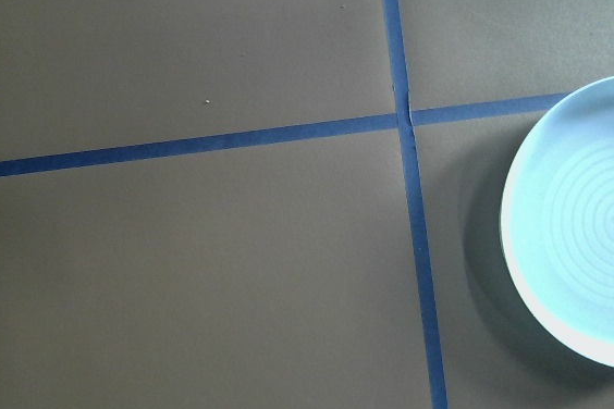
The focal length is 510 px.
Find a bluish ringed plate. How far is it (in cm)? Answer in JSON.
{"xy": [570, 228], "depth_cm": 33.8}
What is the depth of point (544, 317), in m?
0.332
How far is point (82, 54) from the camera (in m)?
0.347
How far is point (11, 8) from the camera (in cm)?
34.7
